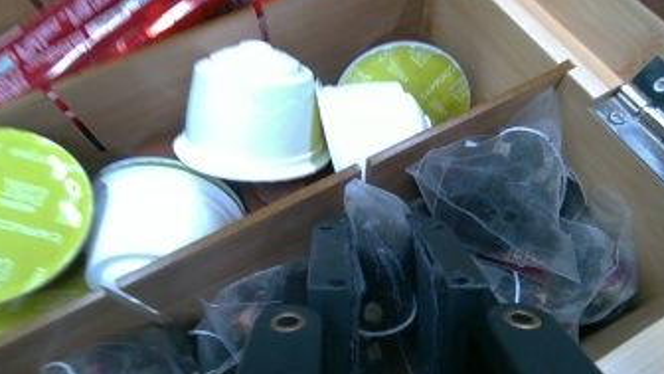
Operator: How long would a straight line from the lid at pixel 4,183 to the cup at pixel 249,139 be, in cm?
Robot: Close to 6.9 cm.
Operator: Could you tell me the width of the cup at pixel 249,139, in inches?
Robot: Around 1.6 in across.
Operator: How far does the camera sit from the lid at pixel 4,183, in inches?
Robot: Roughly 4.7 in from the viewpoint.
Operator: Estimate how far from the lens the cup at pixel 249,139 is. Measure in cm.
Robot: It's roughly 12.8 cm from the lens.
